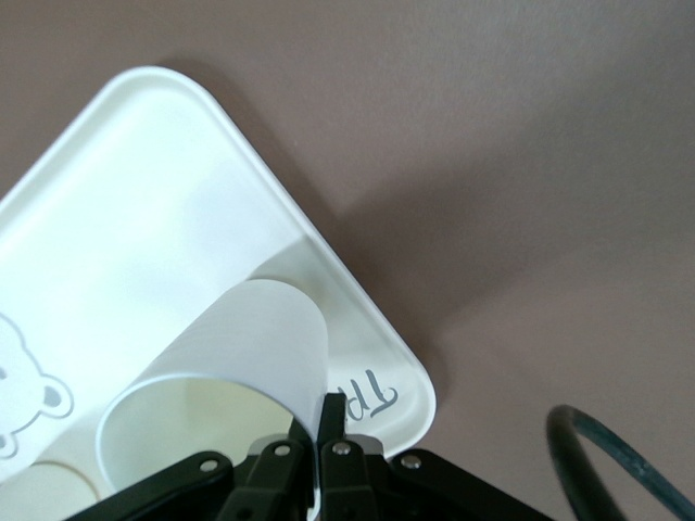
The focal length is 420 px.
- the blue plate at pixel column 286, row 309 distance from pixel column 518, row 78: can't see any blue plate
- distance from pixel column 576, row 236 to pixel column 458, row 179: 0.058 metres
